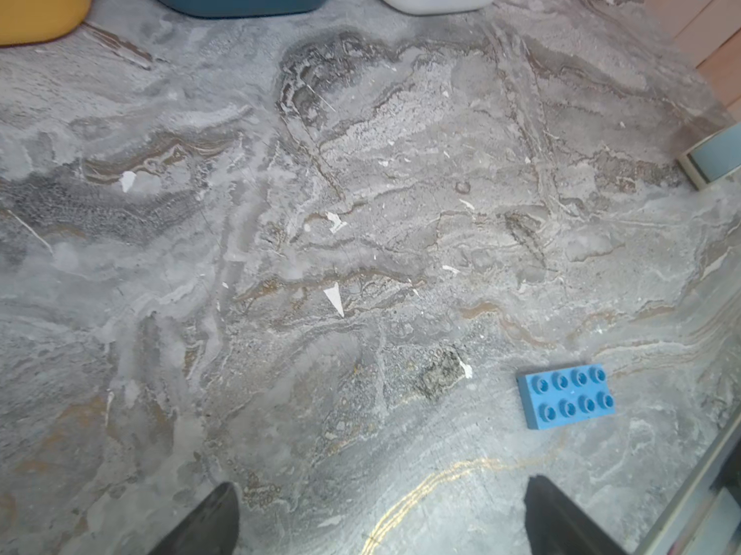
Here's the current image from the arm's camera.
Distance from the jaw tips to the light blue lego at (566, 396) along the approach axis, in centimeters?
10.5 cm

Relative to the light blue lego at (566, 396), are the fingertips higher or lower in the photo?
lower

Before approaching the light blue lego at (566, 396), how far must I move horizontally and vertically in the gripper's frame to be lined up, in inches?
4.6 in to the right, 2.3 in down

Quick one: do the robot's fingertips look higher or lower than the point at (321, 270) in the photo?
lower

